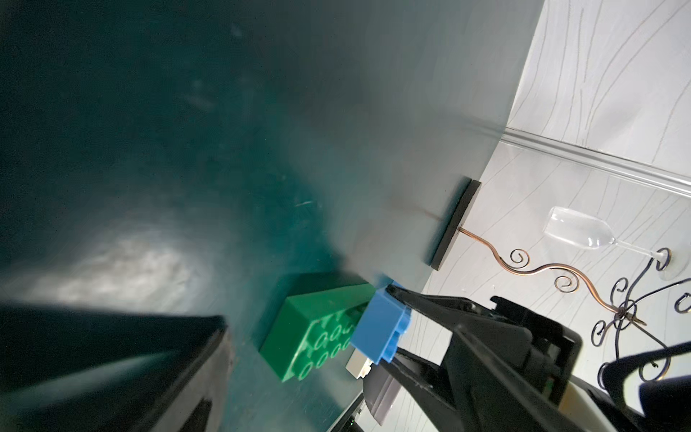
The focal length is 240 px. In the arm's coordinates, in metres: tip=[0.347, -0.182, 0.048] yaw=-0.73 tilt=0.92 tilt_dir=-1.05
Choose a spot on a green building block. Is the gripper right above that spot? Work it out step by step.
Green building block: at (317, 318)
Going straight down, the gripper lands at: (279, 289)
Error right in the image: about 0.006 m
Error up in the image: about -0.015 m
Image right, in the arm's axes = (cos(yaw), sin(yaw)) = (cos(-0.73), sin(-0.73)) = (0.745, -0.667)
Image up, in the arm's axes = (-sin(yaw), cos(yaw)) = (0.667, 0.745)
Move = error right * image right + error up * image up = 0.006 * (0.745, -0.667) + (-0.015) * (0.667, 0.745) = (-0.006, -0.015) m
Goal = tip + move = (0.347, -0.182) + (-0.006, -0.015) = (0.341, -0.197) m
Length of the move = sqrt((-0.006)^2 + (-0.015)^2) = 0.016 m
Lined up (within 0.02 m)? 0.016 < 0.02, so yes
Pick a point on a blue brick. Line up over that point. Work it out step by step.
Blue brick: at (385, 321)
Going straight down, the gripper lands at: (279, 289)
Error right in the image: about 0.036 m
Error up in the image: about -0.036 m
Image right, in the arm's axes = (cos(yaw), sin(yaw)) = (cos(-0.73), sin(-0.73)) = (0.745, -0.667)
Image up, in the arm's axes = (-sin(yaw), cos(yaw)) = (0.667, 0.745)
Move = error right * image right + error up * image up = 0.036 * (0.745, -0.667) + (-0.036) * (0.667, 0.745) = (0.003, -0.051) m
Goal = tip + move = (0.347, -0.182) + (0.003, -0.051) = (0.350, -0.233) m
Length of the move = sqrt(0.003^2 + (-0.051)^2) = 0.051 m
Lined up to begin with (within 0.02 m)? 0.051 >= 0.02, so no
